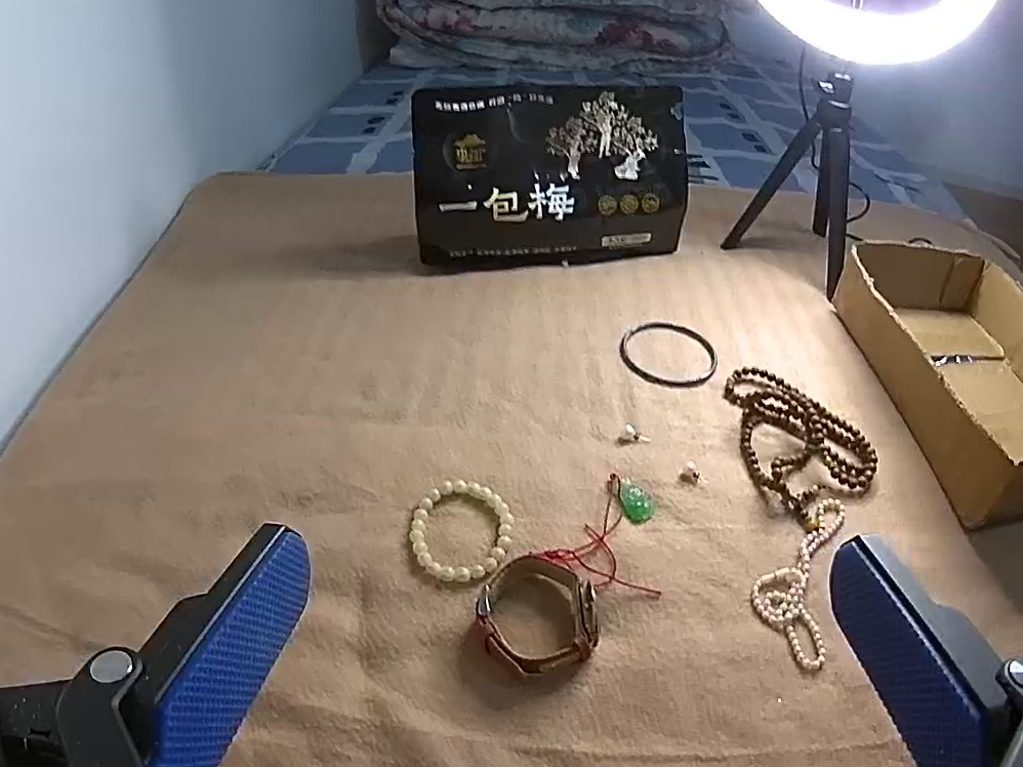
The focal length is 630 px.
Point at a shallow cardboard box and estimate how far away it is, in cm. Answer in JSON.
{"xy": [1019, 427], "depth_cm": 39.7}
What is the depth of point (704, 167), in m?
0.800
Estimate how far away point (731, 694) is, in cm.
25.9
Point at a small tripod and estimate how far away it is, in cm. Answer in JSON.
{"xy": [830, 121], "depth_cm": 50.3}
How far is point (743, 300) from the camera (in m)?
0.524
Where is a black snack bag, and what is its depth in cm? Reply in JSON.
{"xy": [535, 172], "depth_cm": 51.1}
